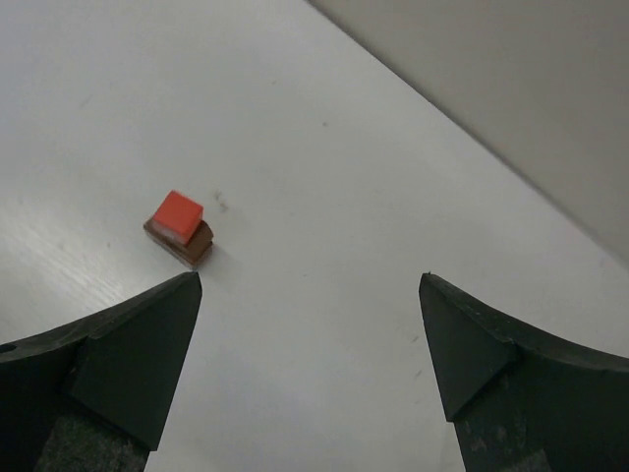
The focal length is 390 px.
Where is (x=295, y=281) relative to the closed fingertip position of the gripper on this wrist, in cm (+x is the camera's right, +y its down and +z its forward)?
(-2.4, 3.2, 26.0)

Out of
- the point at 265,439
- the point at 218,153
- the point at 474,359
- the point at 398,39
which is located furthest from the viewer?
the point at 398,39

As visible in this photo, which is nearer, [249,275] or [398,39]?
[249,275]

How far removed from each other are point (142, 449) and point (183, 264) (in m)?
0.296

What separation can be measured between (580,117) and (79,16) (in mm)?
600

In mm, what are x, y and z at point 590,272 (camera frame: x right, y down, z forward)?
(364, 54, 520)

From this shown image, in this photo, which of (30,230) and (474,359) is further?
(30,230)

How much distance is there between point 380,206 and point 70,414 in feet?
1.365

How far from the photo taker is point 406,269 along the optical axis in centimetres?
44.8

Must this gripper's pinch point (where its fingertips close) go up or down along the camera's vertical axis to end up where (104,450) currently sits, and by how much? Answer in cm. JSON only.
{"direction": "down", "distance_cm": 3.0}

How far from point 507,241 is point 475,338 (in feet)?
1.483

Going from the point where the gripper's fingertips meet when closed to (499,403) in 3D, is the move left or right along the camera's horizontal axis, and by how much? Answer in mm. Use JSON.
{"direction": "right", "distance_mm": 44}

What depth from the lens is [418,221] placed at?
1.555 feet

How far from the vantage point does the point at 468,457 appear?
0.101 meters

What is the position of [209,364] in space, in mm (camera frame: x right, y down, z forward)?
(-107, 123, 362)

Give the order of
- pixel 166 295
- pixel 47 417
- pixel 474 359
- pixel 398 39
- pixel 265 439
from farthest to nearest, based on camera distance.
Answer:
pixel 398 39 > pixel 265 439 > pixel 166 295 > pixel 474 359 > pixel 47 417

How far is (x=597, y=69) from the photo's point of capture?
0.402 metres

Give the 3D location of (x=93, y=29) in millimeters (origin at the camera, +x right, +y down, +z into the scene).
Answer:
(-267, -238, 444)

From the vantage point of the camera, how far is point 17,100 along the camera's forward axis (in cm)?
39.4

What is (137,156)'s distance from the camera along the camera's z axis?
408 millimetres

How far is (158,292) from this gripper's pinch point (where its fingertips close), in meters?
0.055

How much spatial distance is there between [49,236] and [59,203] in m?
0.035

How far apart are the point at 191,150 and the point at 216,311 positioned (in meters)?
0.179

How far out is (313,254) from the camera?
0.425 m

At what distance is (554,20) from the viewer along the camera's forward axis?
390 millimetres

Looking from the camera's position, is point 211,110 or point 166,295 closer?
point 166,295

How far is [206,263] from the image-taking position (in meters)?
0.391
